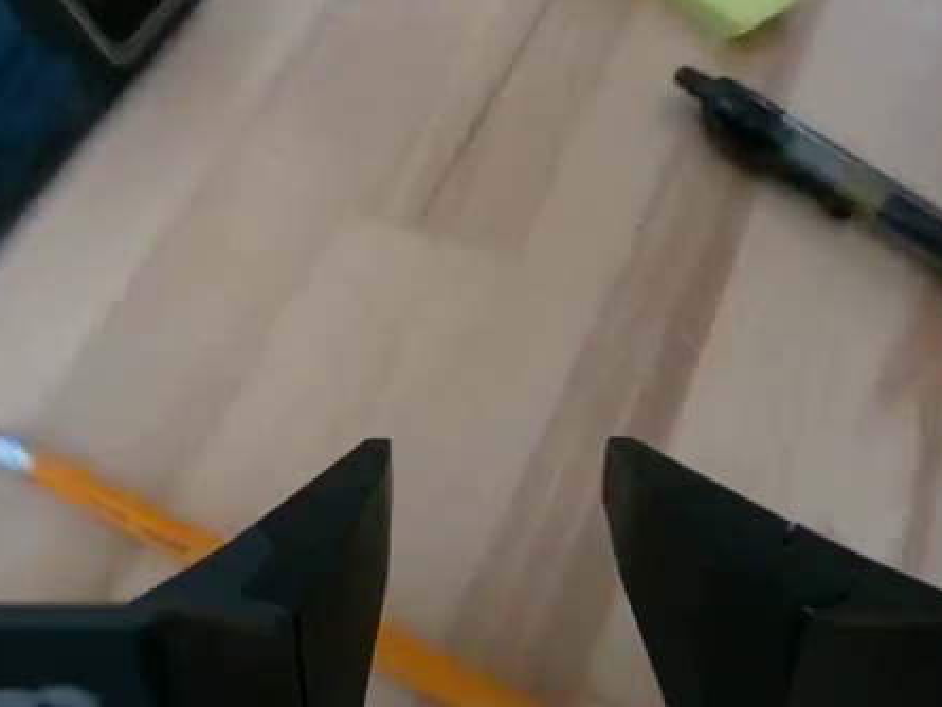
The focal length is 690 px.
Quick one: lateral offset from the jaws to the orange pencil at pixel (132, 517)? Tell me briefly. 7.6 cm to the left or so.
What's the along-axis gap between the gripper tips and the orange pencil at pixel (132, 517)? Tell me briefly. The orange pencil at pixel (132, 517): 3.2 cm.
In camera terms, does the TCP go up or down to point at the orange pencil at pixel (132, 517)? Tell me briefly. Down, in the camera frame.
